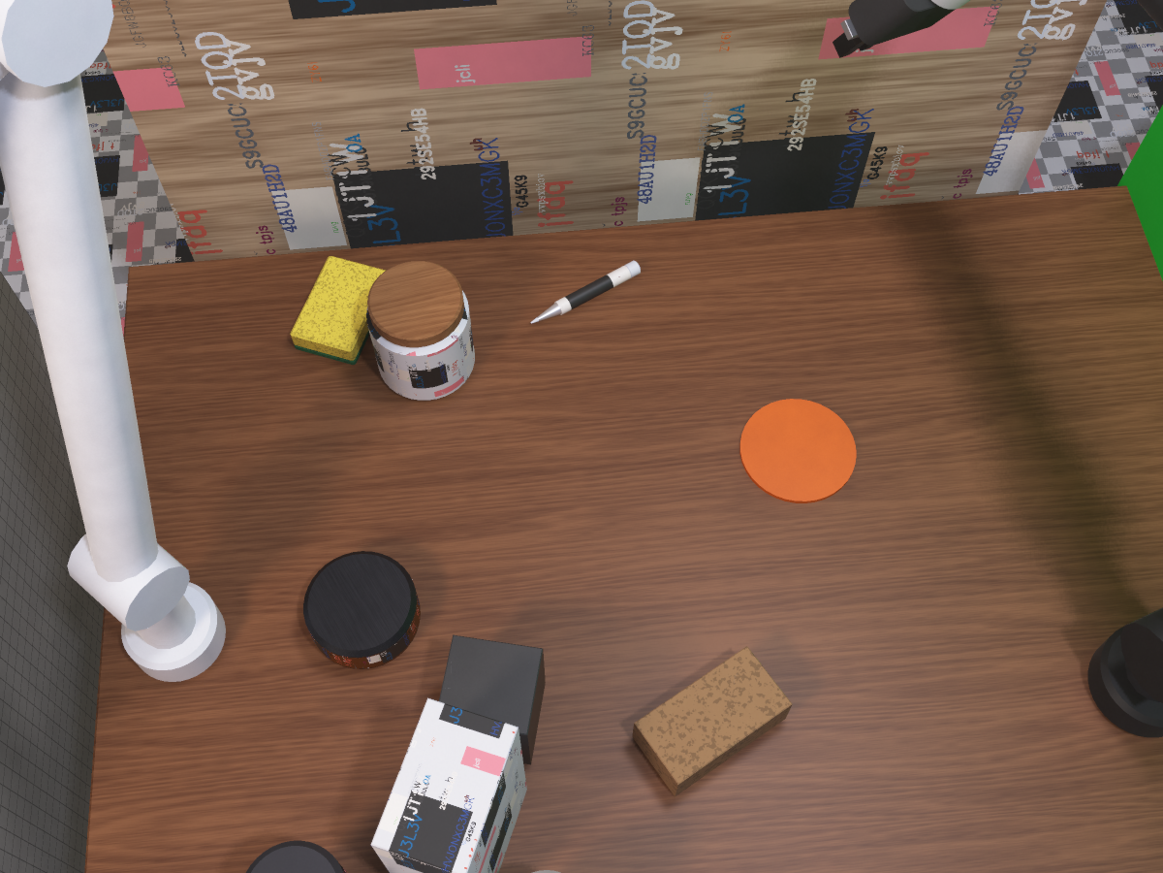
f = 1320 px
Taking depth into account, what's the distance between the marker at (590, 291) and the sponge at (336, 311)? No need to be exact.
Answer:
Roughly 0.22 m
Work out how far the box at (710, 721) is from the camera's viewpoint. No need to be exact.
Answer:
Roughly 0.94 m
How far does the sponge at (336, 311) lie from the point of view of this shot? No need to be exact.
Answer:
Roughly 1.12 m
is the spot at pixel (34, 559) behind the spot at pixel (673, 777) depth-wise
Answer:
Yep
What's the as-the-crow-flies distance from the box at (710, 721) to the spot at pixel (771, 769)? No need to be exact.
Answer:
Roughly 0.06 m
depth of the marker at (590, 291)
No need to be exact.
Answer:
Roughly 1.15 m
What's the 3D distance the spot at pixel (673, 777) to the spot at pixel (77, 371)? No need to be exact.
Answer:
Roughly 0.48 m
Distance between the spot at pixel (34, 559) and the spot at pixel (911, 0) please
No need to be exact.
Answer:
Roughly 0.88 m
